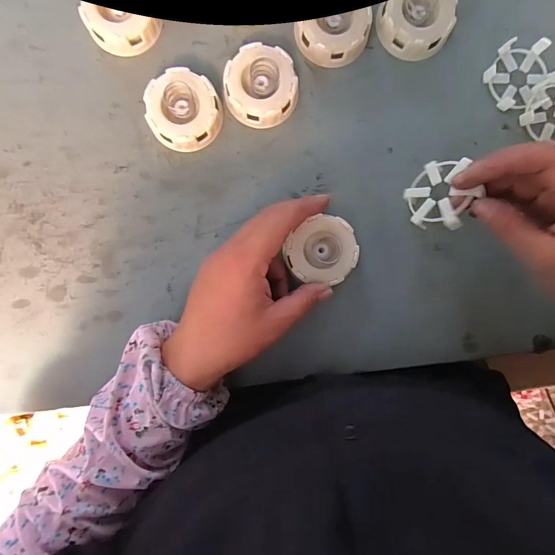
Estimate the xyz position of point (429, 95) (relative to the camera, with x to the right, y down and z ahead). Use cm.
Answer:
(13.6, -16.2, 31.9)

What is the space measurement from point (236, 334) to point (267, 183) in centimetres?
14.3

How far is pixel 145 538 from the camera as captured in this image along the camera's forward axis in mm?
202

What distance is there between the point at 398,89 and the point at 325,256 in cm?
16.6

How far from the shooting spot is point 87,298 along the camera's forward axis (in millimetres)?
313

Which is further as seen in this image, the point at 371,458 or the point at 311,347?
the point at 311,347

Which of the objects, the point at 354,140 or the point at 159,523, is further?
the point at 354,140

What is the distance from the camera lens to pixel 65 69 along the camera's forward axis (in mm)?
309

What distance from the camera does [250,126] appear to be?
31.1 cm

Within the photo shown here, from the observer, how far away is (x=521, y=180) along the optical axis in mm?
265

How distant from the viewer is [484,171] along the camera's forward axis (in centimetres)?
24.2

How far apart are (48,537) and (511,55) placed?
52.5cm

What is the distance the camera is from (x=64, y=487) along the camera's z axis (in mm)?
252

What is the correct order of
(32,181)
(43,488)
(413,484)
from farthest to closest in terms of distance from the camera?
(32,181) → (43,488) → (413,484)

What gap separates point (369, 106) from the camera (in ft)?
1.04

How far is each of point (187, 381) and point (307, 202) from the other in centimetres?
15.5

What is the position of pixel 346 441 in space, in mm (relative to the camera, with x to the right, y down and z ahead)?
(41, 95, 209)

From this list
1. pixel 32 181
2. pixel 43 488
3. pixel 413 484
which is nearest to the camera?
pixel 413 484

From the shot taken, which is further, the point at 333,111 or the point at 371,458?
the point at 333,111

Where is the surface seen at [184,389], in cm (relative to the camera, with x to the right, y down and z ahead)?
(-6.5, 7.8, 25.0)

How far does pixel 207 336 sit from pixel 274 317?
0.05 metres

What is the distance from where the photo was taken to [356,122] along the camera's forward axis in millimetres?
318

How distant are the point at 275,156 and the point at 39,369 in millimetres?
279
